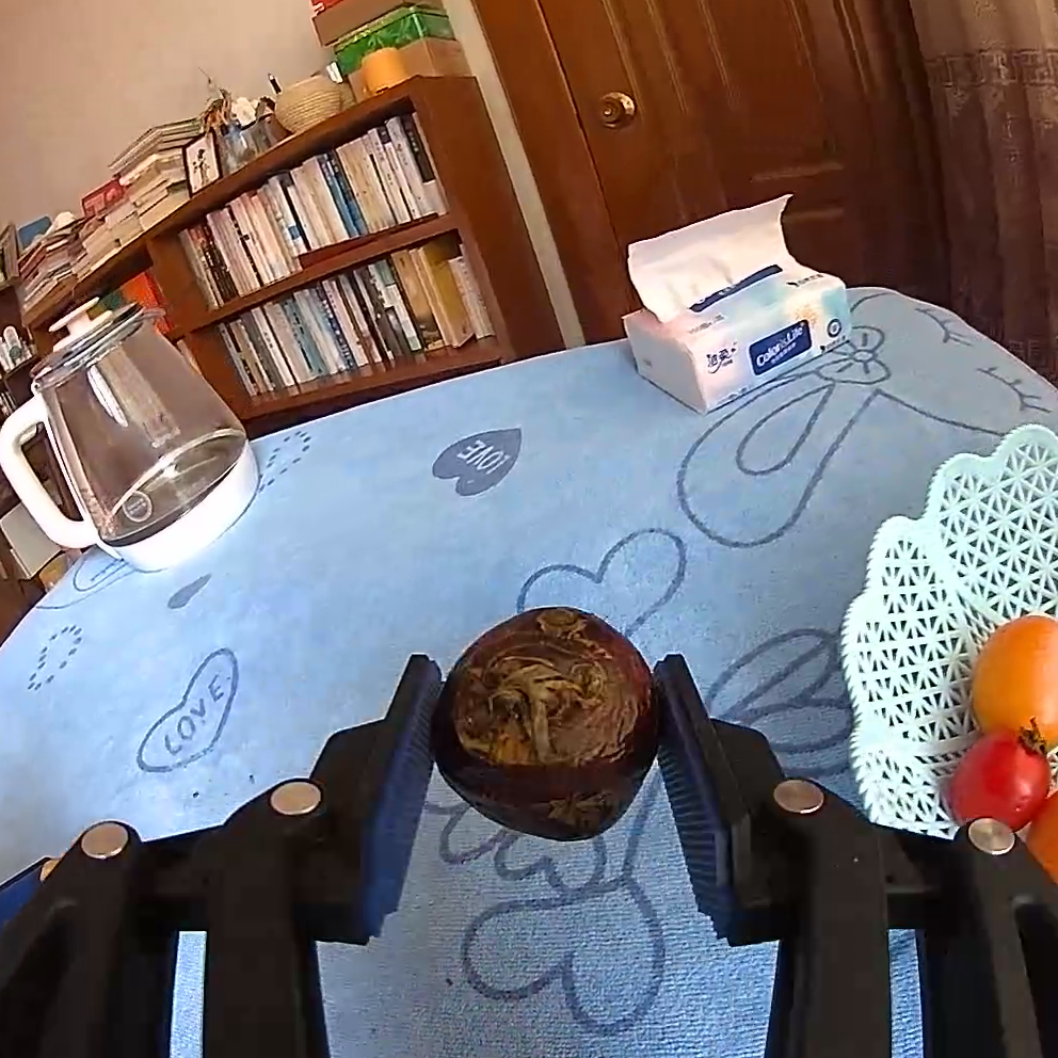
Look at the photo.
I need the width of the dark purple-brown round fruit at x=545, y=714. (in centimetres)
3.8 centimetres
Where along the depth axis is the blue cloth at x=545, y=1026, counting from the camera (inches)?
5.5 inches
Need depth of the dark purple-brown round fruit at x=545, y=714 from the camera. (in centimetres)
10.3 centimetres
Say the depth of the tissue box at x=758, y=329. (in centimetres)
36.9 centimetres
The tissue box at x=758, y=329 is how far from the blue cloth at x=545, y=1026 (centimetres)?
36.4 centimetres
